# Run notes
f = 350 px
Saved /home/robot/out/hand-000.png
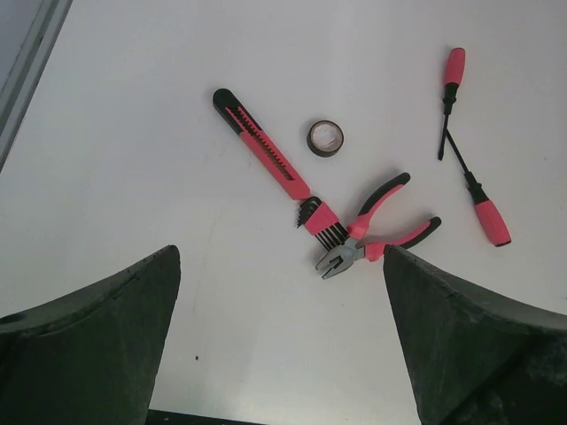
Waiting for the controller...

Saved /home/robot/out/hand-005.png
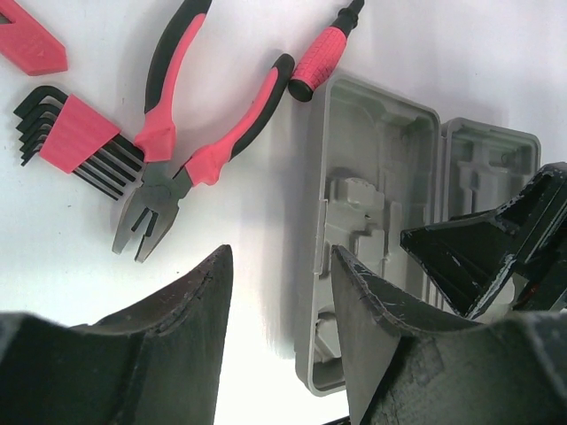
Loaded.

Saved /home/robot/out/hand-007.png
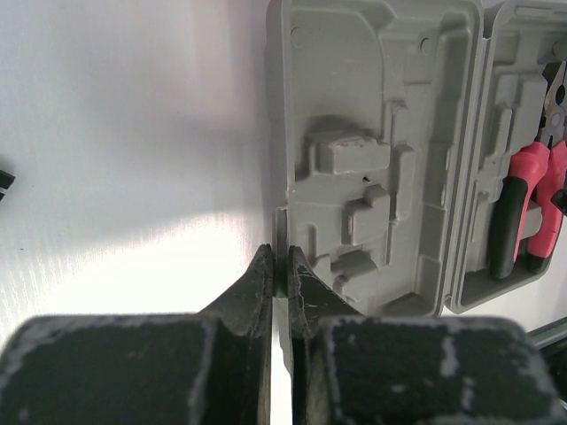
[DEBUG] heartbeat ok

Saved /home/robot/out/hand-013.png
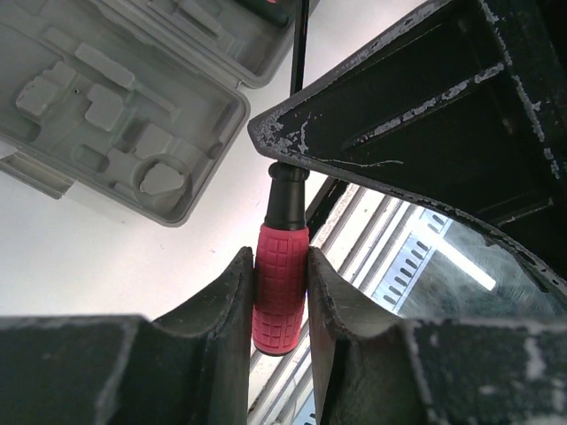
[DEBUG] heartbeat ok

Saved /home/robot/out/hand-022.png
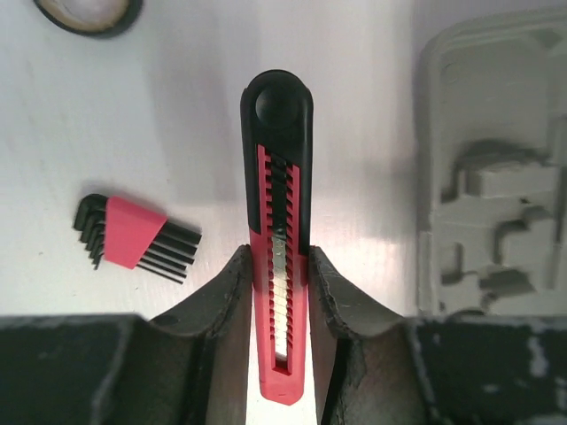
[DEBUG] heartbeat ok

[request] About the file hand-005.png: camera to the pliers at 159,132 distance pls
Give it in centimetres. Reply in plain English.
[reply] 18.1 centimeters from the camera.
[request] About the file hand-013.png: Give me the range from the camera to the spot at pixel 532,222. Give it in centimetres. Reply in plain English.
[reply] 9.4 centimeters.
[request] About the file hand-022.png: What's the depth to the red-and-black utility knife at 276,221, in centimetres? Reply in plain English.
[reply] I'd say 13.0 centimeters.
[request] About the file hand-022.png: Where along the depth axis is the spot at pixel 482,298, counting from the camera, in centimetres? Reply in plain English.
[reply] It's roughly 19.7 centimeters from the lens.
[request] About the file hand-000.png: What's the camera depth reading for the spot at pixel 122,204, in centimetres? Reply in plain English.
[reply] About 35.9 centimeters.
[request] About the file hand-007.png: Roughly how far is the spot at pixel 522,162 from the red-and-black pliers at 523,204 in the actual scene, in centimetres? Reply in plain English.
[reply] approx 3.0 centimeters
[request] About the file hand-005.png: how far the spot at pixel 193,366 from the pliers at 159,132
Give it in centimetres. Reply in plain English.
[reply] I get 13.2 centimeters.
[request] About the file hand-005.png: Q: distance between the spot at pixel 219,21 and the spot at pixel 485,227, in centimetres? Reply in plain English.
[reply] 20.5 centimeters or so.
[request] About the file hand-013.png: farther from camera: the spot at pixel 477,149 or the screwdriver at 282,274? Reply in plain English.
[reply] The screwdriver at 282,274 is further.
